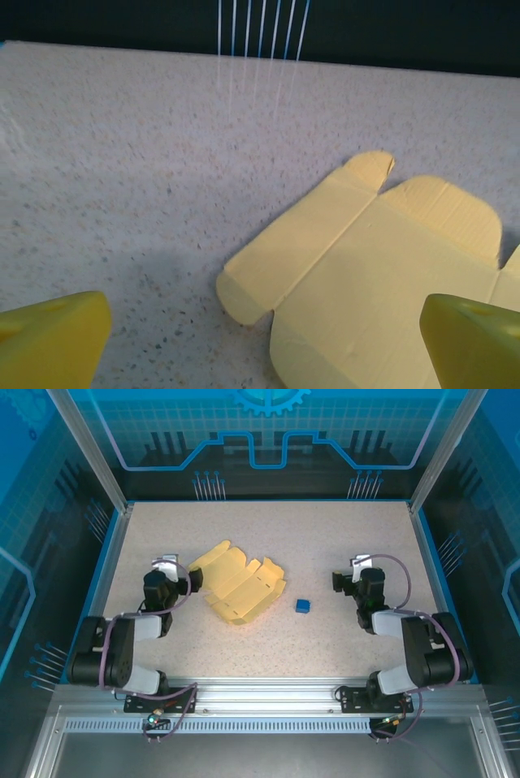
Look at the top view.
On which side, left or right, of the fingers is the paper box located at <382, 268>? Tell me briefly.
Going by the photo, right.

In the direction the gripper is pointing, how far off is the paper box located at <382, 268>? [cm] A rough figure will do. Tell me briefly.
About 11 cm, forward only.

